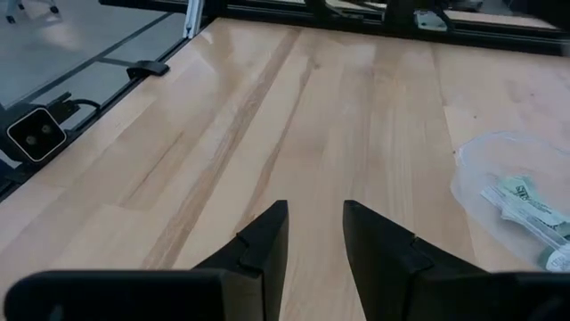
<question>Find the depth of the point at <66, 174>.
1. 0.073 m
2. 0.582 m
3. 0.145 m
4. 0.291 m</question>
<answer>4. 0.291 m</answer>
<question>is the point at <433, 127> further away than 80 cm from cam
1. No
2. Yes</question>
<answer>1. No</answer>
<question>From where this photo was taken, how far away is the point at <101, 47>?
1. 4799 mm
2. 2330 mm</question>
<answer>2. 2330 mm</answer>
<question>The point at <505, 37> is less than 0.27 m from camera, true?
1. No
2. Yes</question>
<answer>1. No</answer>
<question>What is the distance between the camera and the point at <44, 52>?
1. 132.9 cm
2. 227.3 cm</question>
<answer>2. 227.3 cm</answer>
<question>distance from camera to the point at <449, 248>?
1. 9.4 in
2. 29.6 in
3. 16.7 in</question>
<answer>1. 9.4 in</answer>
